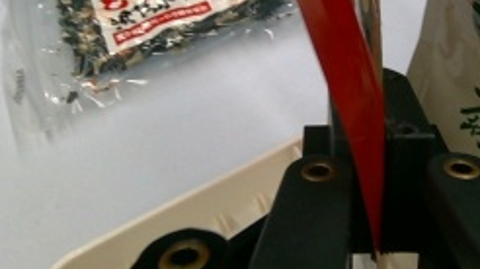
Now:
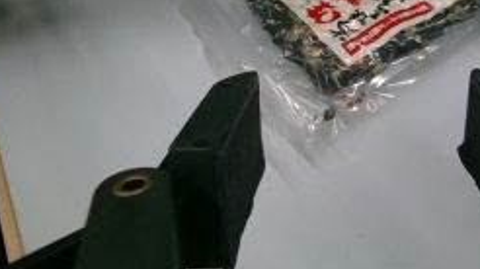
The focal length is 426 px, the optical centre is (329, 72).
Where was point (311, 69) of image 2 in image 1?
[79, 53]
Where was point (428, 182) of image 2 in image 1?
[134, 168]
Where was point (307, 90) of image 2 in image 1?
[65, 73]
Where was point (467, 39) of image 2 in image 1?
[237, 42]
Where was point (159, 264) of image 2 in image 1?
on the gripper
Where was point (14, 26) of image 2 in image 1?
out of view
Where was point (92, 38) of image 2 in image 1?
out of view
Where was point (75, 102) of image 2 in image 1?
out of view
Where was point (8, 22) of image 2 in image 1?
out of view
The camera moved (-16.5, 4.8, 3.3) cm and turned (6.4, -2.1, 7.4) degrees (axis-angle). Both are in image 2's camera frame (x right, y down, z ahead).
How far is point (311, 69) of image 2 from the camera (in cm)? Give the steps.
Match in image 1: (79, 53)
Lens distortion: small
Corrected for the turn = (79, 53) rotated by (-6.4, 2.1, -7.4) degrees = (101, 131)
Shift in x = 101 - 311 = -210 px
Pixels from centre = 101 - 329 = -228 px
Depth = (focal length * move right - pixels from centre * move ahead) / shift = (426 * (-16.5) - (-228) * 3.3) / (-210) = (-7029 - (-752.4)) / (-210) = -6276.6 / (-210) = 29.9 cm
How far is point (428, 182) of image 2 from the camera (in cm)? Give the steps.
Match in image 1: (134, 168)
Lens distortion: small
Corrected for the turn = (134, 168) rotated by (-6.4, 2.1, -7.4) degrees = (163, 242)
Shift in x = 163 - 428 = -265 px
Pixels from centre = 163 - 329 = -166 px
Depth = (focal length * move right - pixels from centre * move ahead) / shift = (426 * (-16.5) - (-166) * 3.3) / (-265) = (-7029 - (-547.8)) / (-265) = -6481.2 / (-265) = 24.5 cm
